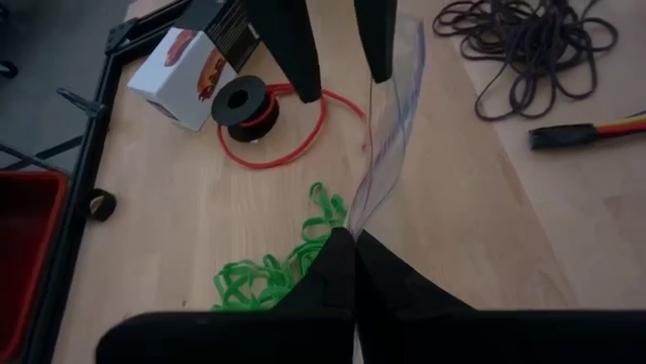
Query: How far does pixel 504,56 lie from the point of view of this shot?
Result: Roughly 29.7 cm
Query: Is pixel 382,271 more than 4.9 cm from where the picture was taken?
Result: Yes
Query: How far is pixel 336,255 from where the picture was taken?
Result: Roughly 8.3 cm
Query: Say the depth of pixel 585,212.
Result: Roughly 22.6 cm
Query: How much distance separates the camera from pixel 374,273?
Result: Roughly 7.4 cm
Query: What distance is pixel 629,202 from the camera at?
Result: Roughly 22.0 cm
Query: What depth would a depth sensor at the camera report for pixel 73,88?
Result: Roughly 205.4 cm
